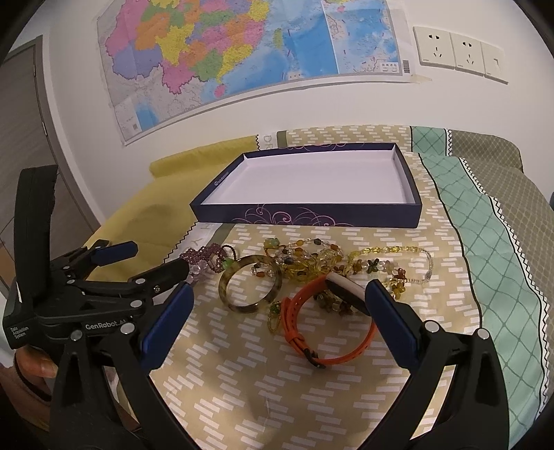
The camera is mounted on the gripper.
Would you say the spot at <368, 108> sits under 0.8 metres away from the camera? Yes
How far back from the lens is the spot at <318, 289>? That's 15.8 centimetres.
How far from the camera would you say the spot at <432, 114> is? Somewhere near 31.7 centimetres.
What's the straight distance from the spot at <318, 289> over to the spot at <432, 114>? Approximately 43.5 centimetres.
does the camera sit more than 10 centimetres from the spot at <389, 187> Yes
